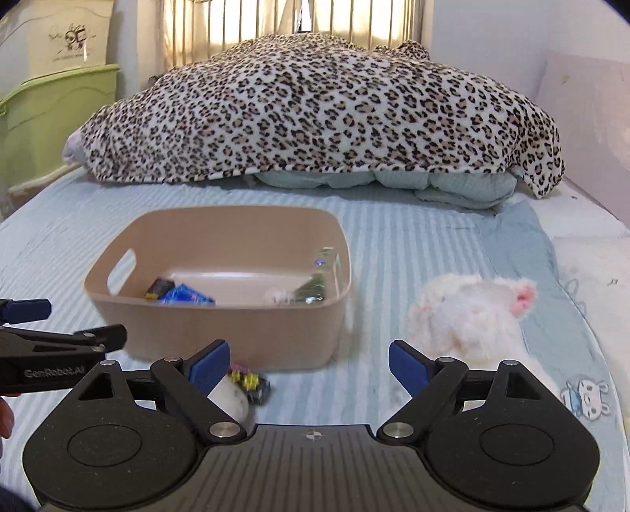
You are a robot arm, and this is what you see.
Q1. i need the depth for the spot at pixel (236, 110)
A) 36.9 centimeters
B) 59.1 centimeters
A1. B

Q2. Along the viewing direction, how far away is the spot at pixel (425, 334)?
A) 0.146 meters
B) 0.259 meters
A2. B

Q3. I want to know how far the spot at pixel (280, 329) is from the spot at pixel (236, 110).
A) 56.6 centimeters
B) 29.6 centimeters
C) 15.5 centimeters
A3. A

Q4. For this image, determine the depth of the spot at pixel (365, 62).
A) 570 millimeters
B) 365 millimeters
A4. A

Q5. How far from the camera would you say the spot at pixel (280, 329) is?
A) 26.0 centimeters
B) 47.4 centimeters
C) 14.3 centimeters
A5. A

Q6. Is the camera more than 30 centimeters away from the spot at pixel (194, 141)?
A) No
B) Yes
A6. B

